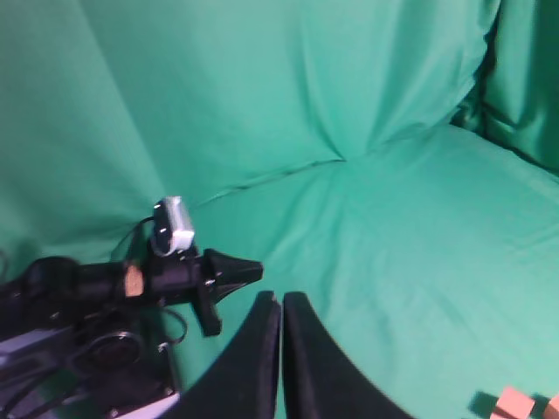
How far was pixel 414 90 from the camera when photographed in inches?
35.63

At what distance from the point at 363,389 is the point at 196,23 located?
647 mm

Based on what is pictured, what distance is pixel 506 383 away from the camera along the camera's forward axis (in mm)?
513

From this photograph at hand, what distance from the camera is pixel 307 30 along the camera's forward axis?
729mm

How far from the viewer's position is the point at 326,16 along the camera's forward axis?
729 mm

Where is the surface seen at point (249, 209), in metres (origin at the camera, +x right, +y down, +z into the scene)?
(-0.063, 0.032, 0.839)

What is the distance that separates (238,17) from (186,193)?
333 mm

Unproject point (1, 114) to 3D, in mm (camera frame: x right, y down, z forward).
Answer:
(-390, -110, 602)

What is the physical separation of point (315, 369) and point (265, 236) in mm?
698

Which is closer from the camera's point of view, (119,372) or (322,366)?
(322,366)

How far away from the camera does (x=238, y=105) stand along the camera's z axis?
2.464 ft

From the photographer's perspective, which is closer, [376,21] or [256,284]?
[256,284]

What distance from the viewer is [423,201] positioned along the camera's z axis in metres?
0.82

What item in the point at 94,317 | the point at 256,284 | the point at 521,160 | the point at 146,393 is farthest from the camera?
the point at 521,160

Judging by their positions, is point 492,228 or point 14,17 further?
point 492,228

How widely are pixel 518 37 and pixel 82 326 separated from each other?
0.89 meters

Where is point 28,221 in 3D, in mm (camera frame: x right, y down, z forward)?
(-414, 45, 707)

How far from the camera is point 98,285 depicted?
1.436ft

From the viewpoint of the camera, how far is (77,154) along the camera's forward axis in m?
0.68

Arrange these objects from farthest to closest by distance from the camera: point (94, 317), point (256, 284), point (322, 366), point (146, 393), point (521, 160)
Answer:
point (521, 160), point (256, 284), point (146, 393), point (94, 317), point (322, 366)

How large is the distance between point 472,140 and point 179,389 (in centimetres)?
78.9

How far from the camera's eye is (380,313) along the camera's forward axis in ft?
2.02

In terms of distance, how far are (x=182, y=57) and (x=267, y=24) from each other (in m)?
0.15
